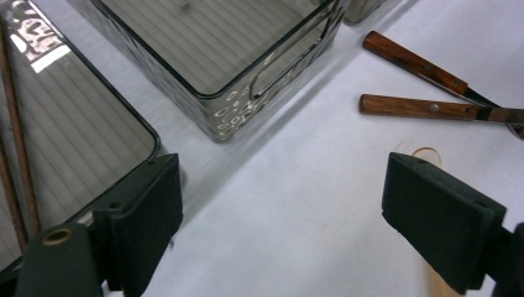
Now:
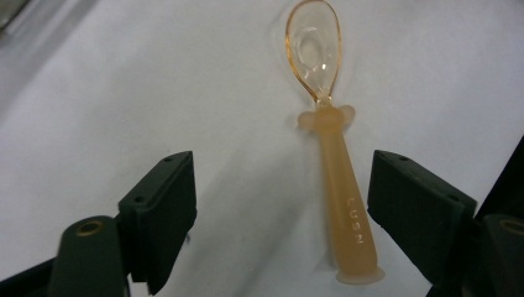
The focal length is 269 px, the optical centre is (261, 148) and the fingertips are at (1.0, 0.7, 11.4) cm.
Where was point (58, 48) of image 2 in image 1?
[260, 149]
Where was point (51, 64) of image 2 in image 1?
[255, 158]
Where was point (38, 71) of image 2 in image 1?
[247, 161]
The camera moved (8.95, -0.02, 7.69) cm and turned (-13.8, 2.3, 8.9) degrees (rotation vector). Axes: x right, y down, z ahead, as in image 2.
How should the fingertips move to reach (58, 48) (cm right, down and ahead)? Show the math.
In image 1: (260, 149)
Lens distortion: small
With the camera's turn undone = (260, 149) rotated by (13.8, -2.3, -8.9) degrees = (244, 84)
Shift in x = 244 − 58 = 186 px
Pixels from centre = 244 − 261 = -17 px
Depth = (focal length × move right − pixels from centre × move ahead) / shift = (269 × 8.95 − (-17) × 7.69) / 186 = (2407.55 − (-130.73)) / 186 = 2538.28 / 186 = 13.6 cm
Right of the camera ≈ -10.4 cm
Down from the camera ≈ -5.1 cm
Offset = (right, down, depth) − fingertips = (-10.4, -5.1, 13.6) − (1.0, 0.7, 11.4) = (-11.4, -5.8, 2.2) cm
Between the fingers? no
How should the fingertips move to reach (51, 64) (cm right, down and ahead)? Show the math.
In image 1: (255, 158)
Lens distortion: small
With the camera's turn undone = (255, 158) rotated by (13.8, -2.3, -8.9) degrees = (240, 94)
Shift in x = 240 − 51 = 189 px
Pixels from centre = 240 − 261 = -21 px
Depth = (focal length × move right − pixels from centre × move ahead) / shift = (269 × 8.95 − (-21) × 7.69) / 189 = (2407.55 − (-161.49)) / 189 = 2569.04 / 189 = 13.6 cm
Right of the camera ≈ -10.8 cm
Down from the camera ≈ -4.3 cm
Offset = (right, down, depth) − fingertips = (-10.8, -4.3, 13.6) − (1.0, 0.7, 11.4) = (-11.8, -5.0, 2.2) cm
Between the fingers? no
